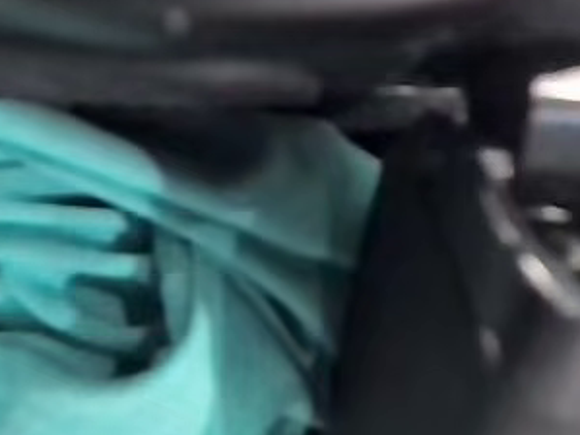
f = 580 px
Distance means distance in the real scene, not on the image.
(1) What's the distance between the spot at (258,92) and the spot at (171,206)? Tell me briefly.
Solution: Best guess: 1.7 centimeters.
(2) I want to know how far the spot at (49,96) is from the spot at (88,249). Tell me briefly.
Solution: Looks like 1.9 centimeters.
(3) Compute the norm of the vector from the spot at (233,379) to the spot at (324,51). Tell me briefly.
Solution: The distance is about 4.0 centimeters.
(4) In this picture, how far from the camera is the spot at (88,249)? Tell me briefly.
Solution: 6.9 centimeters.
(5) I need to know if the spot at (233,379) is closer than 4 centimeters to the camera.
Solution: no
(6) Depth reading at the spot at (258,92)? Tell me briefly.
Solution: About 6.2 centimeters from the camera.
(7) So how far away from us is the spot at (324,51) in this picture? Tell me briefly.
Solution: The depth is 5.5 centimeters.
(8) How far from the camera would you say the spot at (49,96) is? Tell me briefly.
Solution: 6.2 centimeters, roughly.
